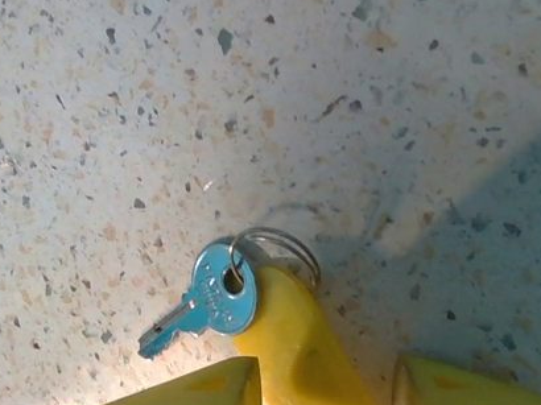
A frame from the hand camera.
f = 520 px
the yellow tag at (292, 331) L-R distance from jaws	Left: 6 millimeters.
required vertical end effector shift to the yellow tag at (292, 331), wrist frame	Up: 8 millimeters.
